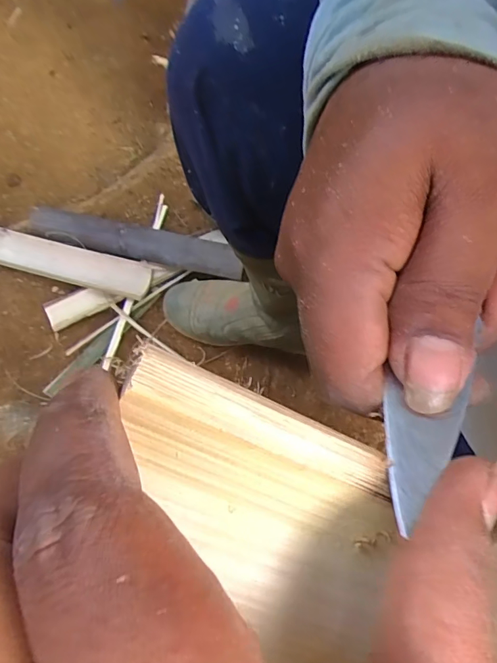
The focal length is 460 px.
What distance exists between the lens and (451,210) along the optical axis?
0.12 metres

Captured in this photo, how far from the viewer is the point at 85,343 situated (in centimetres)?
74.3

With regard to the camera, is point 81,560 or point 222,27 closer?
point 81,560

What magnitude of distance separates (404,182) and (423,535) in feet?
0.27

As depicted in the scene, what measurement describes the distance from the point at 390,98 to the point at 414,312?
0.186 feet

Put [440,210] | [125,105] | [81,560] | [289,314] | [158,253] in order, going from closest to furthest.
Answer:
[81,560], [440,210], [289,314], [158,253], [125,105]

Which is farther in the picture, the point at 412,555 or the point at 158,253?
the point at 158,253

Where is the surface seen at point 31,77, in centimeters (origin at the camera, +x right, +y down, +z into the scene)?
(-49.0, -57.2, 103.6)

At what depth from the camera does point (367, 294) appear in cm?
12.2

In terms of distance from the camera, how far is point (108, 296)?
2.488ft

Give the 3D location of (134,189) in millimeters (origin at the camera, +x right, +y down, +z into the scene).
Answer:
(-212, -265, 855)

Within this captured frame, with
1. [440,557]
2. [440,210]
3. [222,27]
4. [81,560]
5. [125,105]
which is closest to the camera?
[81,560]

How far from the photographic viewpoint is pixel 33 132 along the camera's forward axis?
0.98 metres

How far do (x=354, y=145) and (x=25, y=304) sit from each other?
30.22 inches

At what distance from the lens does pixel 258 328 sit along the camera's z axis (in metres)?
0.65

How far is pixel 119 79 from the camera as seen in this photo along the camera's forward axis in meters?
1.06

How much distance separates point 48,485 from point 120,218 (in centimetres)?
84.6

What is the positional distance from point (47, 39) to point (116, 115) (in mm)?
309

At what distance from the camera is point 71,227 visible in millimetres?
809

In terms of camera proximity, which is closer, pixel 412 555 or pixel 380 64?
pixel 412 555

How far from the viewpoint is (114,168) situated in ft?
3.06

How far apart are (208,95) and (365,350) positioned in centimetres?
24.6

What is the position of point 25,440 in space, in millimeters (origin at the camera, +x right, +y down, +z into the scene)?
(-288, 140, 593)
